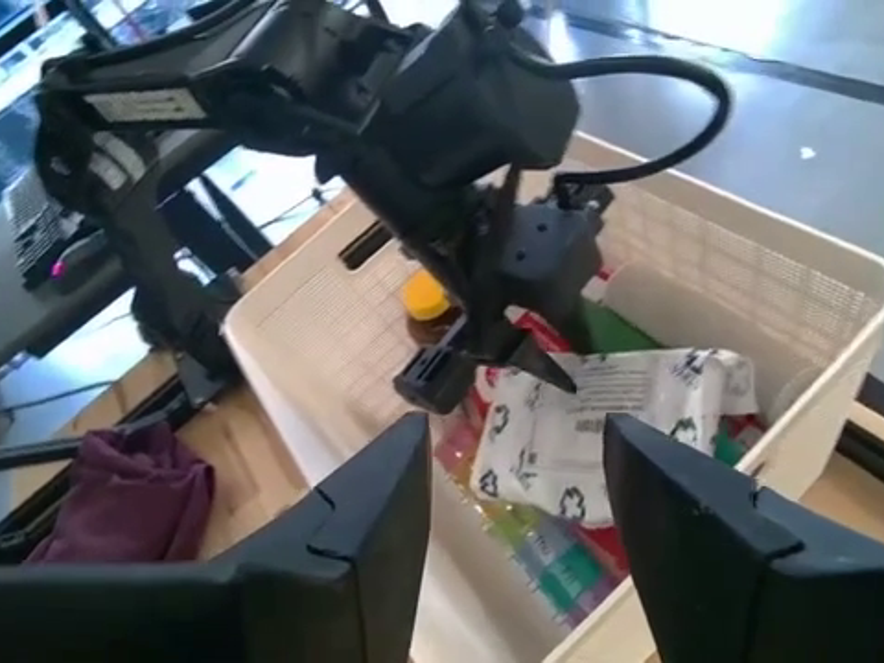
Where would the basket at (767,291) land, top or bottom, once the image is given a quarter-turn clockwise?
Bottom
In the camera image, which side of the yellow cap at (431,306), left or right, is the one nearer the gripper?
Right
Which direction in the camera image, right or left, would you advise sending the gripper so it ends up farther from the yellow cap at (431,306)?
Right
